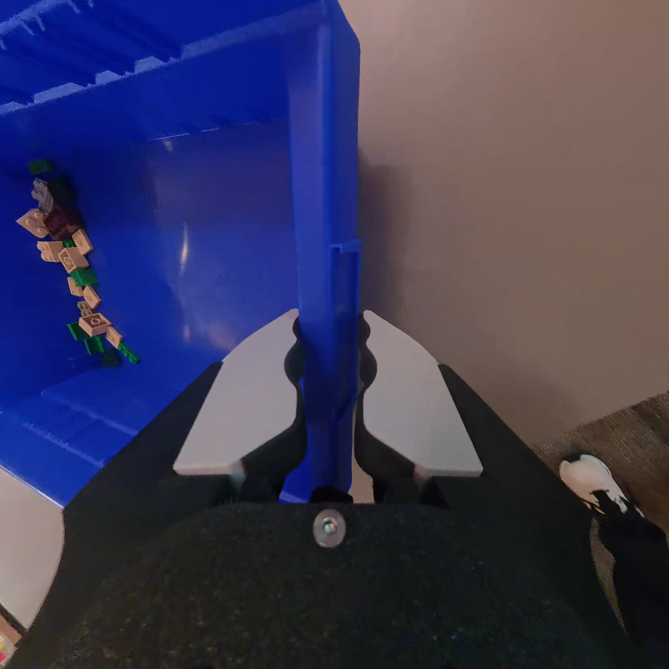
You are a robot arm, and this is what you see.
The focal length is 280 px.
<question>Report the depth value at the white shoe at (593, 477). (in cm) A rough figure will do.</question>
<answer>~79 cm</answer>
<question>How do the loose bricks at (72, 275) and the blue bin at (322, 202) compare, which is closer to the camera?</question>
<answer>The blue bin</answer>
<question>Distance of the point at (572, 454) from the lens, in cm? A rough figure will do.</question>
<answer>~86 cm</answer>
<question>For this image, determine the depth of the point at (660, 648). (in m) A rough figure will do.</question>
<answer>~0.54 m</answer>
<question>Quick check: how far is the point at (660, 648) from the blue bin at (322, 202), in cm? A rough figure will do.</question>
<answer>~102 cm</answer>
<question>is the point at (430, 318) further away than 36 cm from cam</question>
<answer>No</answer>
